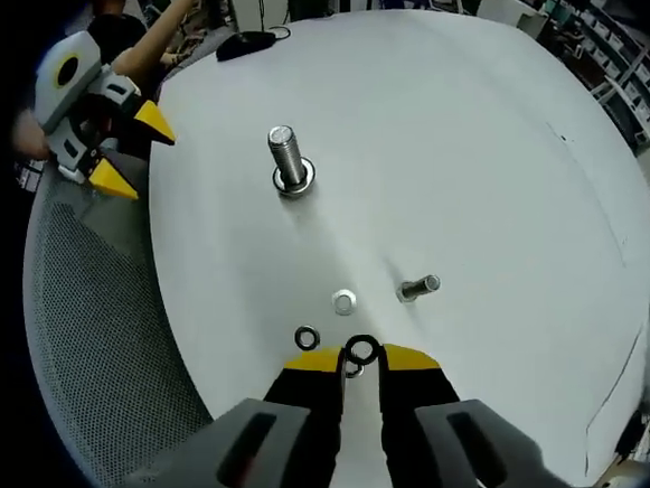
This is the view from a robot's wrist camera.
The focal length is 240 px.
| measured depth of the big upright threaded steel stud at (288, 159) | 16.0 centimetres |
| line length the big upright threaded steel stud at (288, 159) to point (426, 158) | 13.6 centimetres |
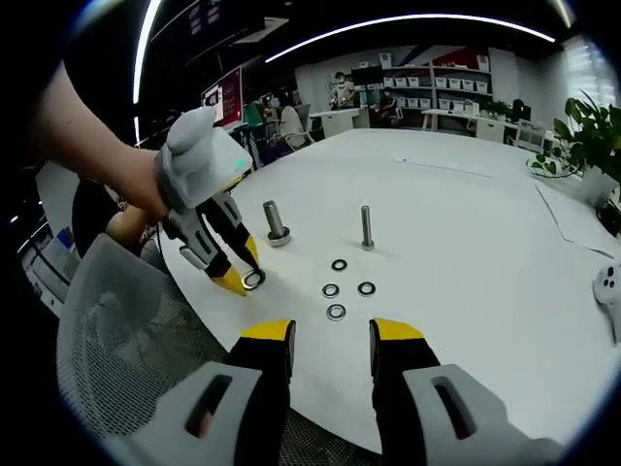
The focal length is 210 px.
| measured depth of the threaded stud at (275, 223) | 29.2 centimetres |
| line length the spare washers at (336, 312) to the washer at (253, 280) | 12.2 centimetres |
